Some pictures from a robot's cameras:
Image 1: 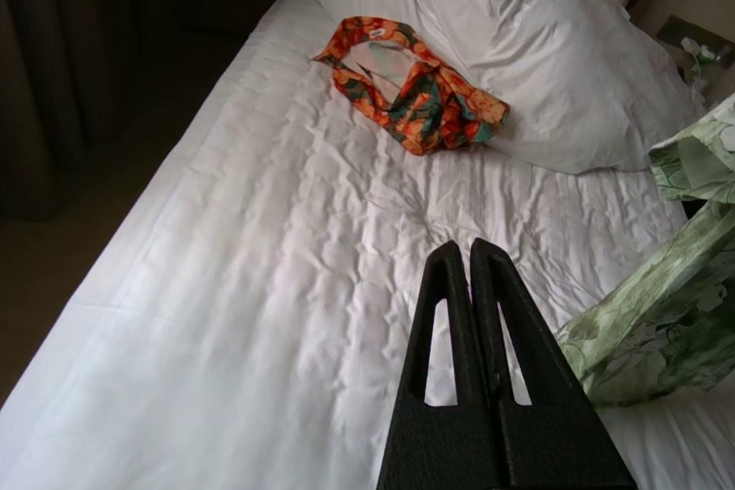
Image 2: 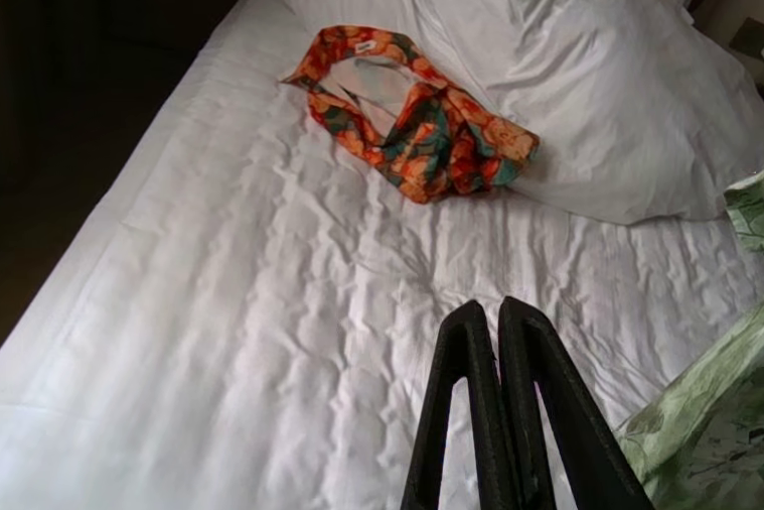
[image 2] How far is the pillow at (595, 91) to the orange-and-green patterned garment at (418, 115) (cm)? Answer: 31.2 cm
